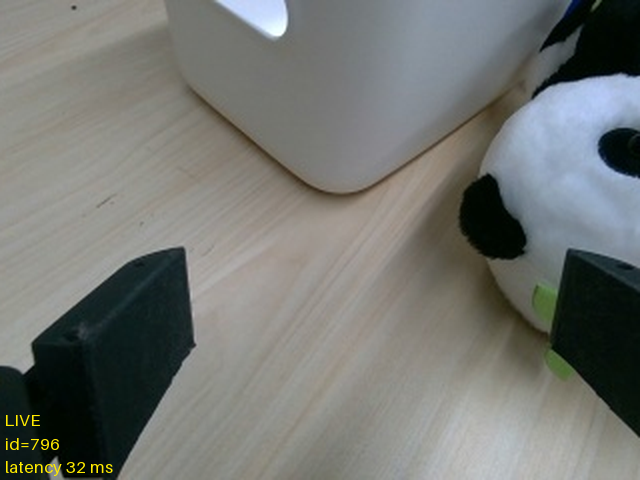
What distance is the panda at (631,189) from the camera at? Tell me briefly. 6.0 inches, roughly.
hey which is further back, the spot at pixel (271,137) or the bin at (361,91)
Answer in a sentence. The spot at pixel (271,137) is the more distant one.
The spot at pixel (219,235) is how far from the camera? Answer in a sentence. The spot at pixel (219,235) sits about 9.3 inches away.
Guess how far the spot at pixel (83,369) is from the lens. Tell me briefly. 2.5 inches from the camera.
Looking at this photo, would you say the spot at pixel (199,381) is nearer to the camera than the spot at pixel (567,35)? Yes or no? Yes.
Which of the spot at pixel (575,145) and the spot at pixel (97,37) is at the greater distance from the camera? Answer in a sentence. The more distant is the spot at pixel (97,37).
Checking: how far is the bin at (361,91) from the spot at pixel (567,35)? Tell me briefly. About 5.2 inches.
